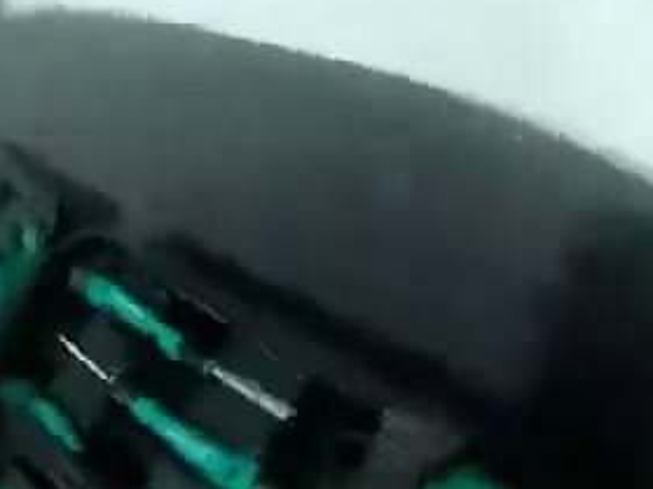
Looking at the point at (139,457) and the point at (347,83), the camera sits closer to the point at (139,457).
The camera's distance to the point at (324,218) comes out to 223 millimeters.
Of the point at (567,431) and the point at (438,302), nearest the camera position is the point at (567,431).
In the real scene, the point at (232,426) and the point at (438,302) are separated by 89 millimeters, point to point.
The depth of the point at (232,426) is 162 millimeters.
